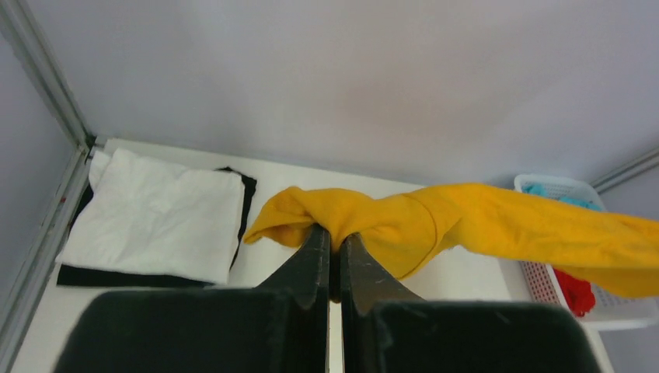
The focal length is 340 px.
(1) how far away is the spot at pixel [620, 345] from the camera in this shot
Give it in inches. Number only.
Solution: 30.0
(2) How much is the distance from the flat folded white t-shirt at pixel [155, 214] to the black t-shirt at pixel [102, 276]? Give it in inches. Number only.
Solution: 4.8
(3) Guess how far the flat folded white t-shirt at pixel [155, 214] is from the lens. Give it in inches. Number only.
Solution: 22.0
